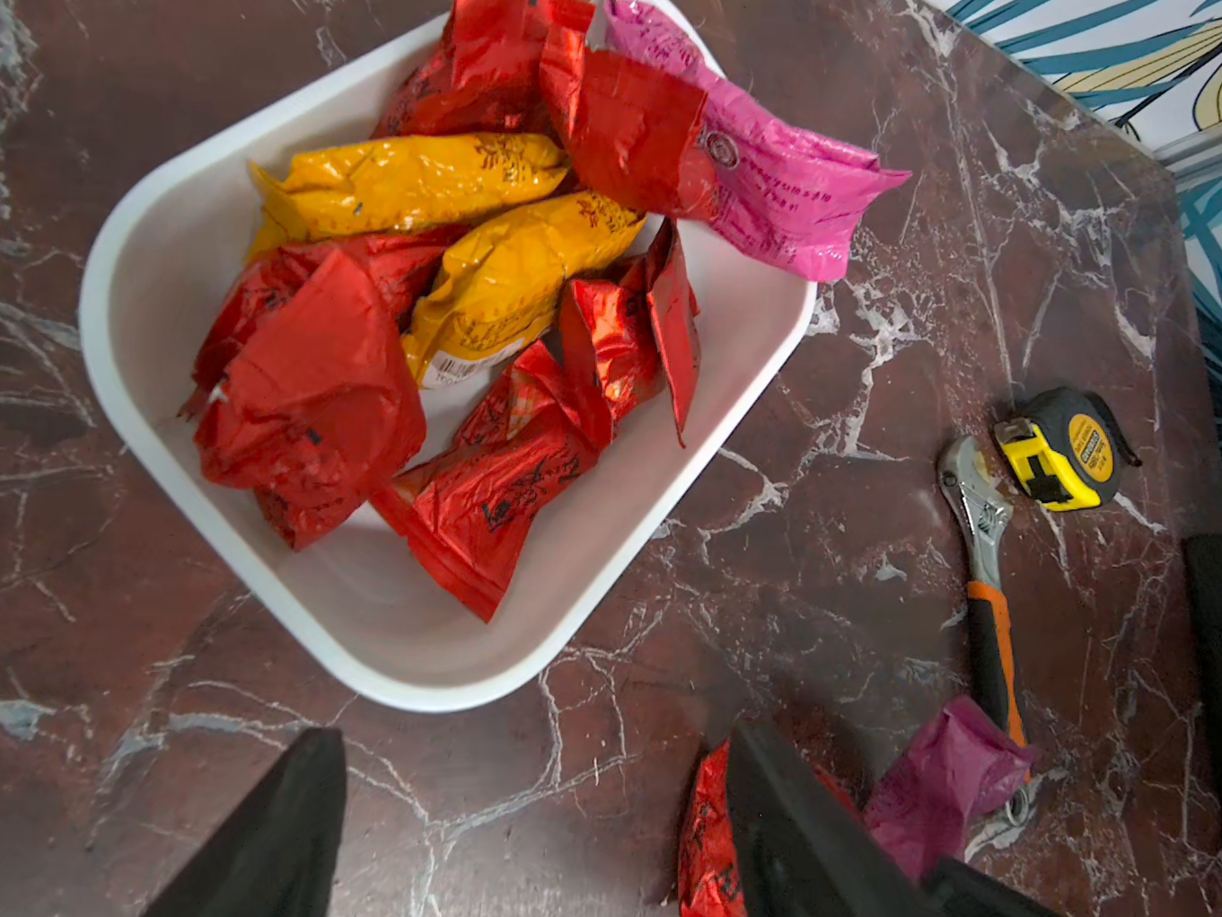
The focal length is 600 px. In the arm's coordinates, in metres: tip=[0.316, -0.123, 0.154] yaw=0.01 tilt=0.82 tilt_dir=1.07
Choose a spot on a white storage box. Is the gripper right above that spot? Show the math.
White storage box: at (461, 666)
Where the gripper would land: (403, 669)
Gap right in the image ≈ 0.020 m
Gap up in the image ≈ -0.002 m
Image right, in the arm's axes = (cos(yaw), sin(yaw)) = (cos(0.01), sin(0.01)) = (1.000, 0.010)
Image up, in the arm's axes = (-sin(yaw), cos(yaw)) = (-0.010, 1.000)
Move = gap right × image right + gap up × image up = 0.020 × (1.000, 0.010) + (-0.002) × (-0.010, 1.000) = (0.020, -0.002) m
Target = tip + move = (0.316, -0.123) + (0.020, -0.002) = (0.336, -0.125) m
Distance to move = √(0.020² + (-0.002)²) = 0.02010 m
Lined up (within 0.02 m)? 0.02010 ≥ 0.02, so no
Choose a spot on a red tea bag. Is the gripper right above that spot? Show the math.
Red tea bag: at (312, 427)
Where the gripper would land: (403, 669)
Gap right in the image ≈ -0.026 m
Gap up in the image ≈ 0.060 m
Image right, in the arm's axes = (cos(yaw), sin(yaw)) = (cos(0.01), sin(0.01)) = (1.000, 0.010)
Image up, in the arm's axes = (-sin(yaw), cos(yaw)) = (-0.010, 1.000)
Move = gap right × image right + gap up × image up = -0.026 × (1.000, 0.010) + 0.060 × (-0.010, 1.000) = (-0.027, 0.060) m
Target = tip + move = (0.316, -0.123) + (-0.027, 0.060) = (0.289, -0.063) m
Distance to move = √((-0.027)² + 0.060²) = 0.066 m
Lined up (within 0.02 m)? 0.066 ≥ 0.02, so no
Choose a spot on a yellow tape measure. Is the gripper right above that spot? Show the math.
Yellow tape measure: at (1066, 445)
Where the gripper would land: (403, 669)
Gap right in the image ≈ 0.419 m
Gap up in the image ≈ 0.088 m
Image right, in the arm's axes = (cos(yaw), sin(yaw)) = (cos(0.01), sin(0.01)) = (1.000, 0.010)
Image up, in the arm's axes = (-sin(yaw), cos(yaw)) = (-0.010, 1.000)
Move = gap right × image right + gap up × image up = 0.419 × (1.000, 0.010) + 0.088 × (-0.010, 1.000) = (0.418, 0.092) m
Target = tip + move = (0.316, -0.123) + (0.418, 0.092) = (0.734, -0.031) m
Distance to move = √(0.418² + 0.092²) = 0.428 m
Lined up (within 0.02 m)? 0.428 ≥ 0.02, so no
